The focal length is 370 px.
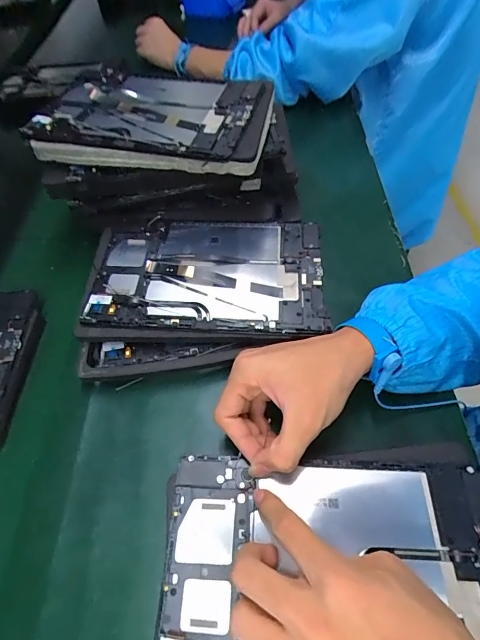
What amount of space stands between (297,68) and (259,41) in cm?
11.0

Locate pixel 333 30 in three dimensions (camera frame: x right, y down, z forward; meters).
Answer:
(0.139, -0.432, 0.554)

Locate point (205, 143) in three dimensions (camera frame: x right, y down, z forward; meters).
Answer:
(-0.034, -0.175, 0.369)

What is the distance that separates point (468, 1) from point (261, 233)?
1.695ft

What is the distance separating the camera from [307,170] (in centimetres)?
70.8

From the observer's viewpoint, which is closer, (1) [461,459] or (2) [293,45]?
(1) [461,459]

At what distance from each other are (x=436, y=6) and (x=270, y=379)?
0.642 m

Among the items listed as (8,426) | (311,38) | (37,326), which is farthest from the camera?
(311,38)

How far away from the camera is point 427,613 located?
0.648ft

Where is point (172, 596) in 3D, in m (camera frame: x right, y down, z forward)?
(-0.047, 0.192, 0.258)

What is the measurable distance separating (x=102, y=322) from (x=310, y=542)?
10.44 inches

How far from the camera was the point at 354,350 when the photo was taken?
0.980ft

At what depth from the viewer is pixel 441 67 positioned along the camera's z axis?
2.068 feet

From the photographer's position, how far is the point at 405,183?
2.639 feet

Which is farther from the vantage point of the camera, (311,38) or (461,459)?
(311,38)

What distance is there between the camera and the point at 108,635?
0.876 feet

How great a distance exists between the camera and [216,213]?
44.5cm

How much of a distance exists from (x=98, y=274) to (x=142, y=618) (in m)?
0.310

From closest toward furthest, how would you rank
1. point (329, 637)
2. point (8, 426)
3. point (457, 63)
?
point (329, 637) < point (8, 426) < point (457, 63)

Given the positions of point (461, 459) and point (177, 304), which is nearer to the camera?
point (461, 459)

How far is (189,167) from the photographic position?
1.245 feet

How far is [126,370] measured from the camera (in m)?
0.360

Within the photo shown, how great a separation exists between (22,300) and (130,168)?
193 millimetres
